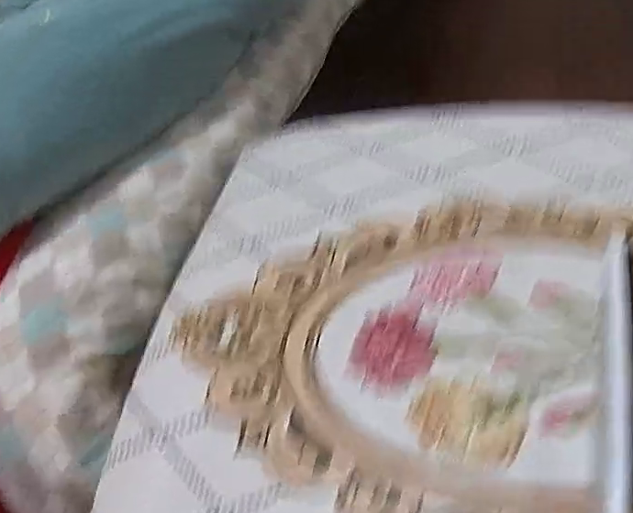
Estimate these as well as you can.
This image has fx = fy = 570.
Not the pixel distance, the real one: how far is point 449,81 from point 312,37? Use a full sentence. -> The distance of point 449,81 from point 312,37 is about 0.755 meters.
How much more distant than point 555,234 is point 120,245? Use a full sentence. -> The range offset of point 120,245 beyond point 555,234 is 0.104 meters.
How far is point 472,90 away from point 555,234? Use a full sentence. -> The actual distance between point 472,90 and point 555,234 is close to 1.087 meters.
